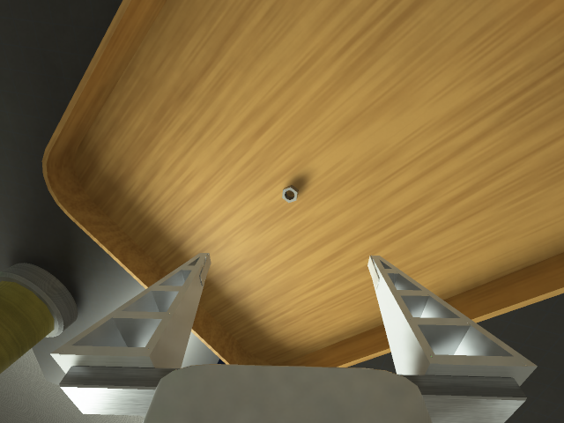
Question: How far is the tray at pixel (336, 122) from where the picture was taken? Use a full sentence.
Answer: The tray at pixel (336, 122) appears at a camera distance of 155 mm.

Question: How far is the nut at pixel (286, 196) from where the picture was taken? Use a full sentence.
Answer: The nut at pixel (286, 196) appears at a camera distance of 178 mm.

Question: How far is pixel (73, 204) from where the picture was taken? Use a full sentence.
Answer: Pixel (73, 204) appears at a camera distance of 211 mm.

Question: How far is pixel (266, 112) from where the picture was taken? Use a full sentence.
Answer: Pixel (266, 112) appears at a camera distance of 162 mm.

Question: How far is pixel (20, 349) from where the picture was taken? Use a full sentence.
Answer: Pixel (20, 349) appears at a camera distance of 258 mm.

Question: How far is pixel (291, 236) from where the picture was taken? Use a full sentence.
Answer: Pixel (291, 236) appears at a camera distance of 193 mm.

